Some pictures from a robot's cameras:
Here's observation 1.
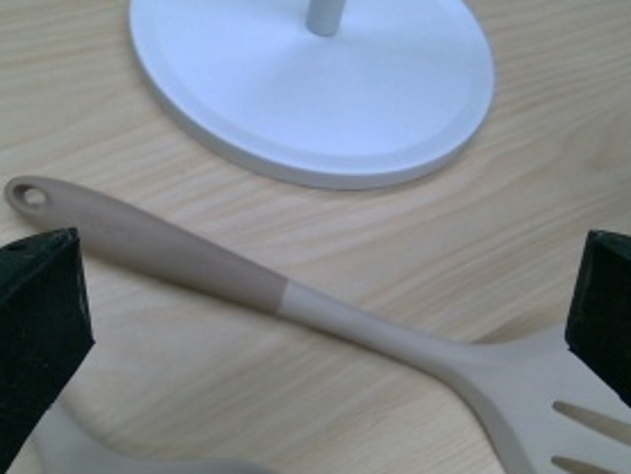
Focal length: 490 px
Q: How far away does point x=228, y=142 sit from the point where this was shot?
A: 229 mm
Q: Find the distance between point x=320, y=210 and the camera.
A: 235 mm
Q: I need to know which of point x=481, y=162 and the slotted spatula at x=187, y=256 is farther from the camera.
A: point x=481, y=162
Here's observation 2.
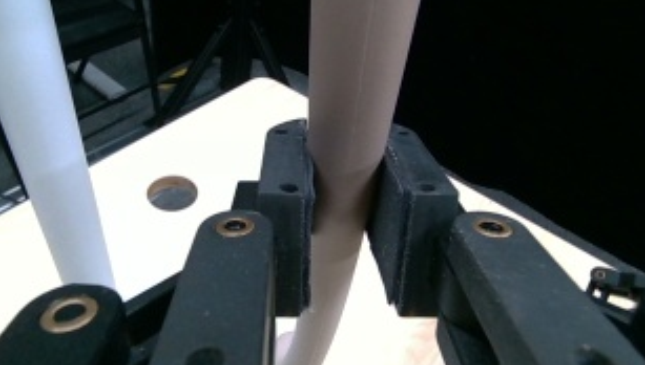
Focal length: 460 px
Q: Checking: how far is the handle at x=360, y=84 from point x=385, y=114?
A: 10 mm
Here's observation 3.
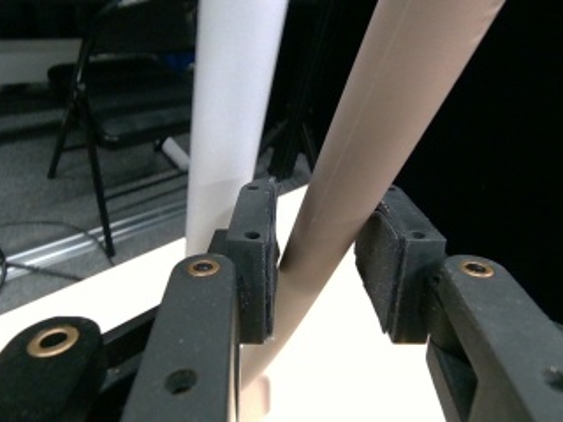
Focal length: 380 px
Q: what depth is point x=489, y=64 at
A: 1021 mm
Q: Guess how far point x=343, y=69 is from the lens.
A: 1363 mm
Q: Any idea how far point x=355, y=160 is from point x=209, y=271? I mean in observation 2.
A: 39 mm
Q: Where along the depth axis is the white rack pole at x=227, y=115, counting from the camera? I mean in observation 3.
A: 109 mm
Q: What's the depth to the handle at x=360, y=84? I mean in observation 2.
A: 79 mm
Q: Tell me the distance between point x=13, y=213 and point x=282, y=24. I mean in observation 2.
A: 1183 mm
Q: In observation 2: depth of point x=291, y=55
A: 1487 mm
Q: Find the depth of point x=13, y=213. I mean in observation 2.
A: 402 mm
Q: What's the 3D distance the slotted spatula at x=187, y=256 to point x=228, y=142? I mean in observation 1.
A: 65 mm
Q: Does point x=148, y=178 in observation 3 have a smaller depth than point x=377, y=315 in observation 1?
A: no
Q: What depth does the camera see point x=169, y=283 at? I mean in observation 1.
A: 199 mm
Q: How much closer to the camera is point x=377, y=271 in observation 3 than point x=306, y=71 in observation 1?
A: 171 mm
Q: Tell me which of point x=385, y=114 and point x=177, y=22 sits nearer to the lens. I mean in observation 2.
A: point x=385, y=114
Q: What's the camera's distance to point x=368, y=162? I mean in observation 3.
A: 78 mm
